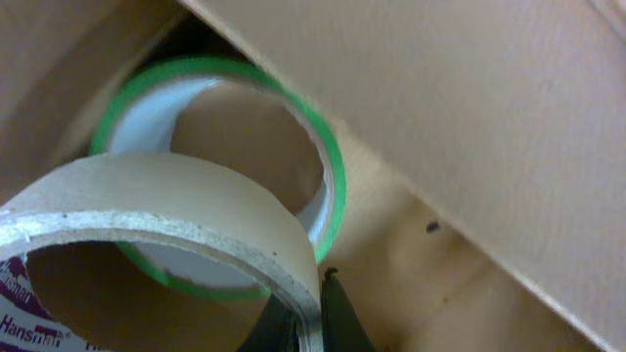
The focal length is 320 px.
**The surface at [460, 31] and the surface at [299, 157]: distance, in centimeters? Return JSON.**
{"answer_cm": 9}

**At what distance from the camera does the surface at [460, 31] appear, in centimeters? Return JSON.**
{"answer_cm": 7}

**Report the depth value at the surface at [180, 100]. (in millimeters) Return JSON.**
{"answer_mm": 136}

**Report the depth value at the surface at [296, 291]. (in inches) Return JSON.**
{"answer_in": 3}

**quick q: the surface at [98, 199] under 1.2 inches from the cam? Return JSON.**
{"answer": false}

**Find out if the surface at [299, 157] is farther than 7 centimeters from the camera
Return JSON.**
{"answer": true}

